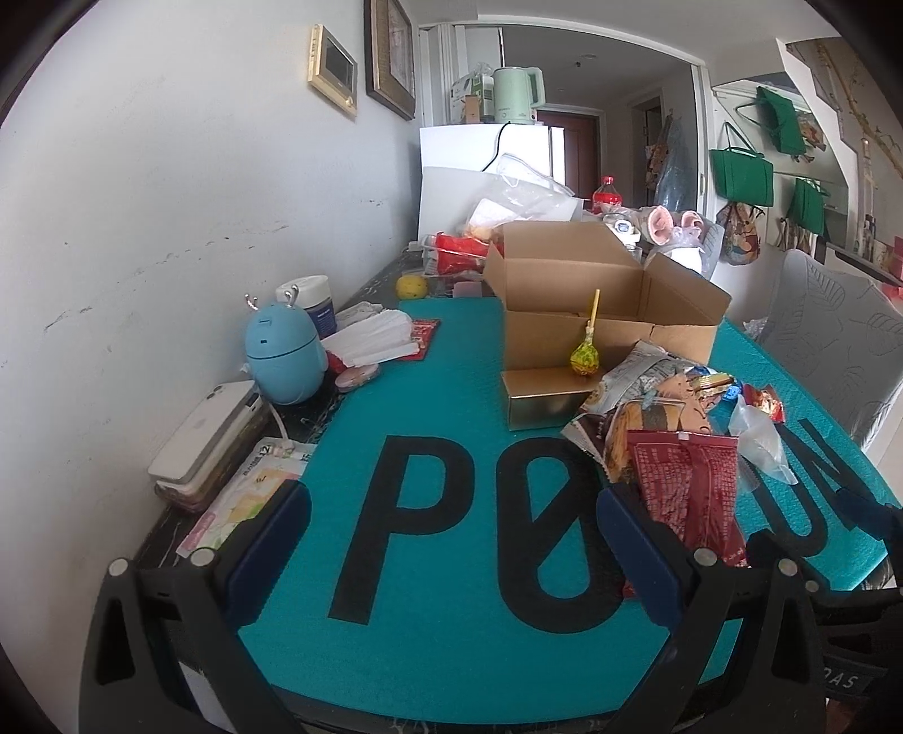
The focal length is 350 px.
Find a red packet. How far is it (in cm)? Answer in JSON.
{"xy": [421, 332], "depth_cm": 46.8}
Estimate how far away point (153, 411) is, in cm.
23.4
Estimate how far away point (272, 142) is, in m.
0.366
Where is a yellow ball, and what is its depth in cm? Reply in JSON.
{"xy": [409, 286], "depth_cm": 59.6}
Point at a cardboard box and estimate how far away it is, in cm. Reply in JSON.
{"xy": [540, 398], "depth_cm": 28.3}
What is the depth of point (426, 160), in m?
1.023
